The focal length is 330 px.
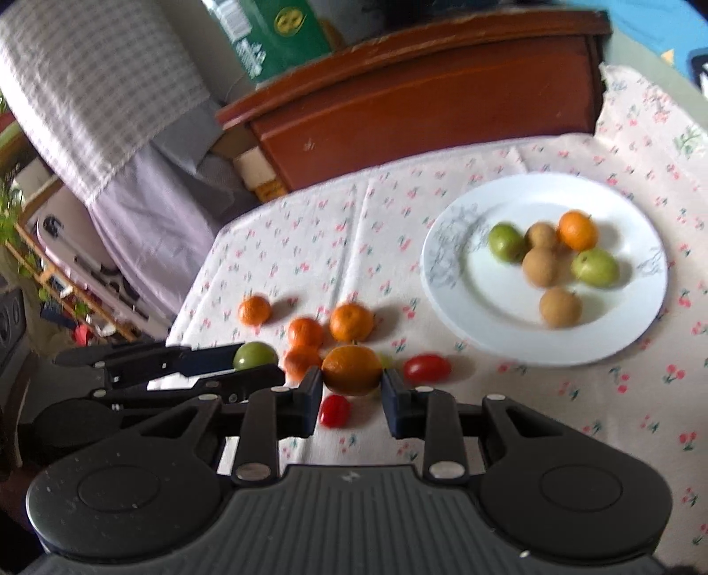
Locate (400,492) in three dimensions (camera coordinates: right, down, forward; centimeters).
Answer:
(0.9, 3.5, 5.1)

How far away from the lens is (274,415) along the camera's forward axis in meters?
0.081

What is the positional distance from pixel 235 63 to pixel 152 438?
0.855m

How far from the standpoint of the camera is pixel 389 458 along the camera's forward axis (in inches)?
7.27

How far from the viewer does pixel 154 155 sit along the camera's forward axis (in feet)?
1.604

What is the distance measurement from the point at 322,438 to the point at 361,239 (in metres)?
0.200

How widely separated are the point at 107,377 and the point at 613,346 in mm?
295

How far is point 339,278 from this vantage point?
31.1cm

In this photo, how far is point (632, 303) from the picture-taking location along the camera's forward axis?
0.528 ft

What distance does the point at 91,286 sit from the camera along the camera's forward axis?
66.8 centimetres

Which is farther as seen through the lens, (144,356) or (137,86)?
(137,86)

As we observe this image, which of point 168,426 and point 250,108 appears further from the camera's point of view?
point 250,108

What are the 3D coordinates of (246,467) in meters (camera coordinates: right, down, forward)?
(-0.021, 0.034, 0.058)

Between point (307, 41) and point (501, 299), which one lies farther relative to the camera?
point (307, 41)

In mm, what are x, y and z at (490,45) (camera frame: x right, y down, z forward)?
(147, -264, 245)

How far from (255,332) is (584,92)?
459mm

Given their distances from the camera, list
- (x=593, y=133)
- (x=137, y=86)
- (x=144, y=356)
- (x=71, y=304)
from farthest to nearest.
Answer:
1. (x=71, y=304)
2. (x=137, y=86)
3. (x=593, y=133)
4. (x=144, y=356)

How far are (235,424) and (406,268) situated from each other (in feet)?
0.733

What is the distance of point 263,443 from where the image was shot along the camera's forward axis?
0.218 feet

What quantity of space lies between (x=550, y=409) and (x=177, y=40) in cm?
89.4

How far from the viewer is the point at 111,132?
0.430 metres

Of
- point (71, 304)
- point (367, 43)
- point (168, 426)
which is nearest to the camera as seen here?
point (168, 426)

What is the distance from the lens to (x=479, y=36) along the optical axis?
23.1 centimetres
